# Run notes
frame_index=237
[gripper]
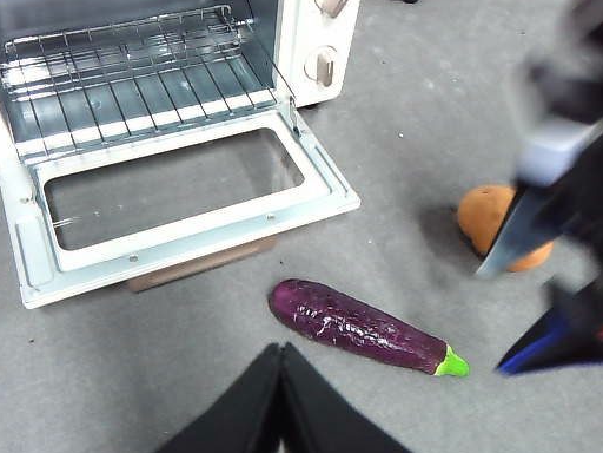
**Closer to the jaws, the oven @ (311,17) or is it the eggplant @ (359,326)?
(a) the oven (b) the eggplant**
b

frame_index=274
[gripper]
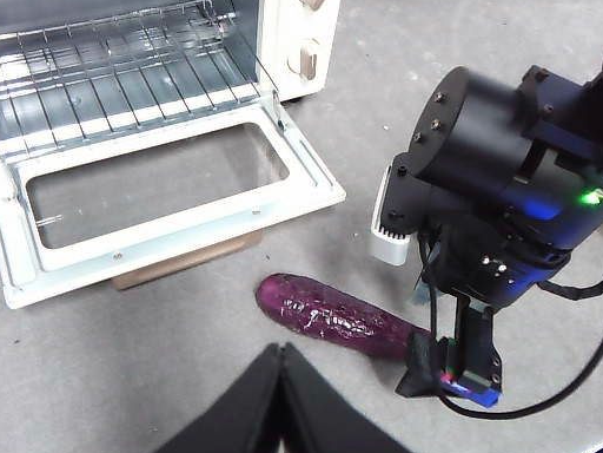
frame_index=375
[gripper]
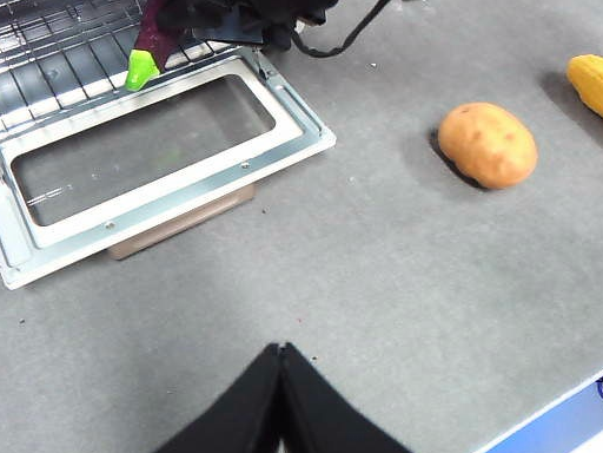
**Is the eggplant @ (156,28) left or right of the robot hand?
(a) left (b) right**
a

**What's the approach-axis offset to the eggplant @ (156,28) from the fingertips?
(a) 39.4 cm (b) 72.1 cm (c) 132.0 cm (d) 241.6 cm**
a

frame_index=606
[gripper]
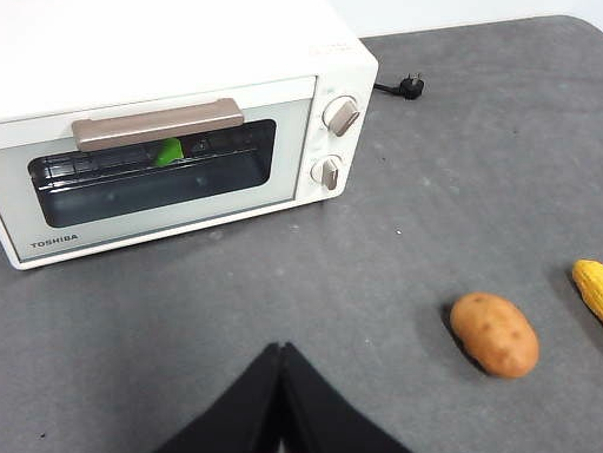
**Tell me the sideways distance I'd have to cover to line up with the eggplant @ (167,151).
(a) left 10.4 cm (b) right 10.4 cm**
a

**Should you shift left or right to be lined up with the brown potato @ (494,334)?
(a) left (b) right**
b

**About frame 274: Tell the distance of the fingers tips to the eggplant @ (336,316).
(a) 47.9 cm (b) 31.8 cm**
b

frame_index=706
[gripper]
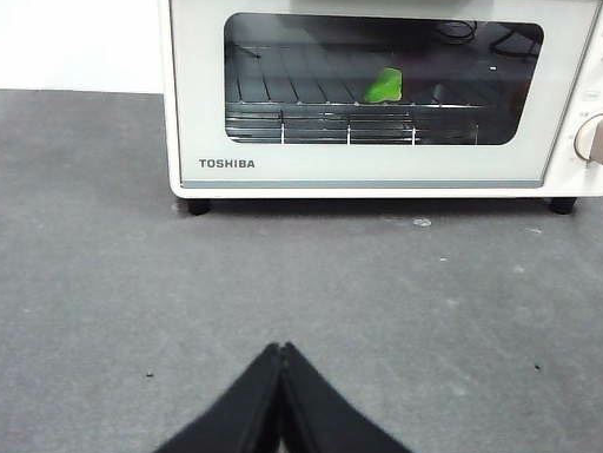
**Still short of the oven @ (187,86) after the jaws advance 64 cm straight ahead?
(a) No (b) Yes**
a

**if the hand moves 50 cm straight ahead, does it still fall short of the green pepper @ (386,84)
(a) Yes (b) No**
b

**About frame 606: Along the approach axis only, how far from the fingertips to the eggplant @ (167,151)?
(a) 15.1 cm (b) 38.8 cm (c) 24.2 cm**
b

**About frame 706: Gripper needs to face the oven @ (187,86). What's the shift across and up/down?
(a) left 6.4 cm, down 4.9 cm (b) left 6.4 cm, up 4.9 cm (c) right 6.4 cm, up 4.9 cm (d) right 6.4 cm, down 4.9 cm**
b

